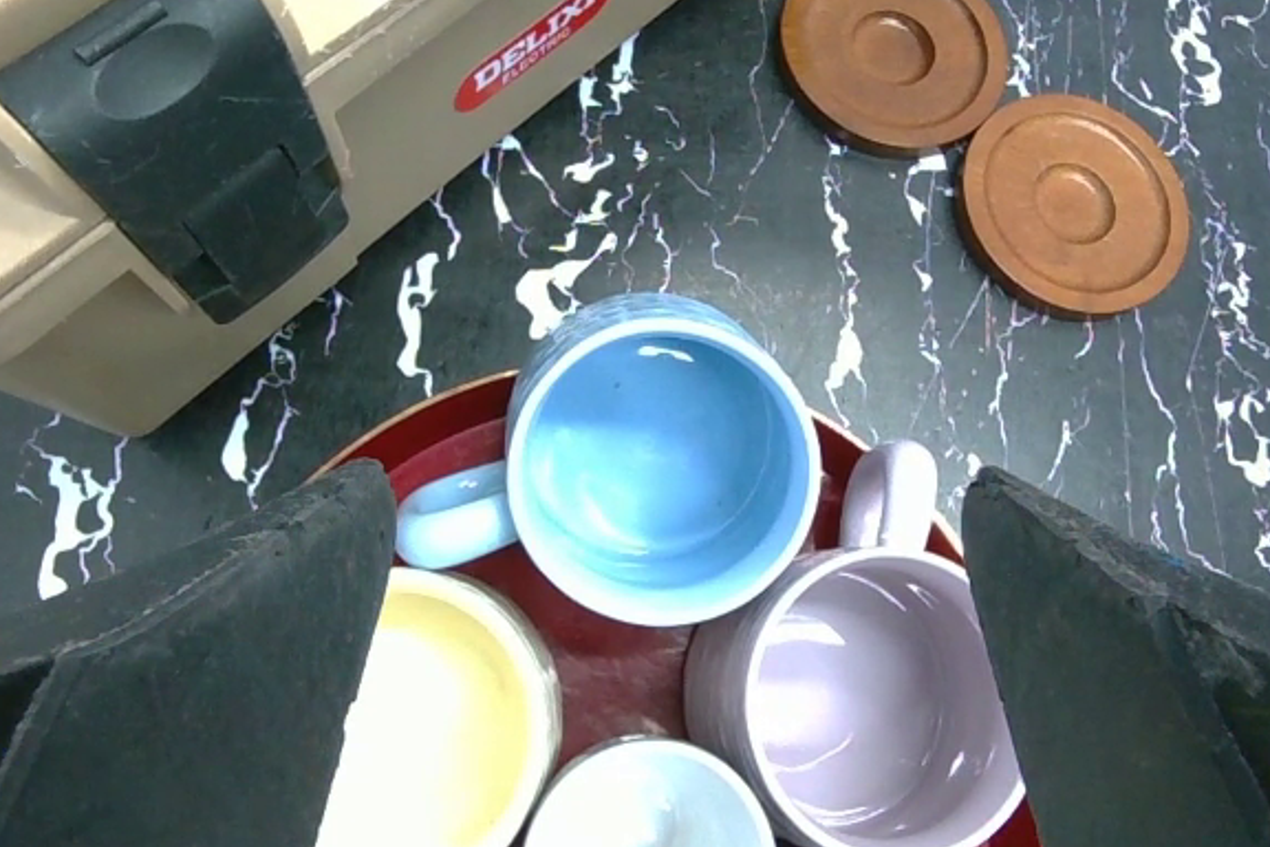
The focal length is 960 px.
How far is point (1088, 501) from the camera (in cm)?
39.9
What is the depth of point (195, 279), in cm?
23.7
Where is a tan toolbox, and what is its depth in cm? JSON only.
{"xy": [159, 49], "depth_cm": 18.3}
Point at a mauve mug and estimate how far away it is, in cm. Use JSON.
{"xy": [841, 695], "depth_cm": 33.8}
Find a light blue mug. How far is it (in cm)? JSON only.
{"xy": [651, 486], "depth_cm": 34.0}
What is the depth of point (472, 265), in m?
0.39
